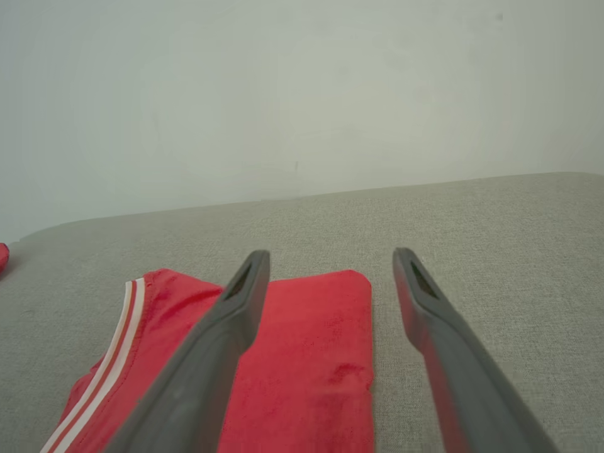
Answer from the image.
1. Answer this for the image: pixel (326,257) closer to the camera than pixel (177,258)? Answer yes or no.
Yes
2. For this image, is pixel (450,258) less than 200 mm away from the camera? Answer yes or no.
No
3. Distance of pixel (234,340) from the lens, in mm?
79
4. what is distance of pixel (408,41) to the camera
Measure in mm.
489
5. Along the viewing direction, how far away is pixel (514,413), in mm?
51
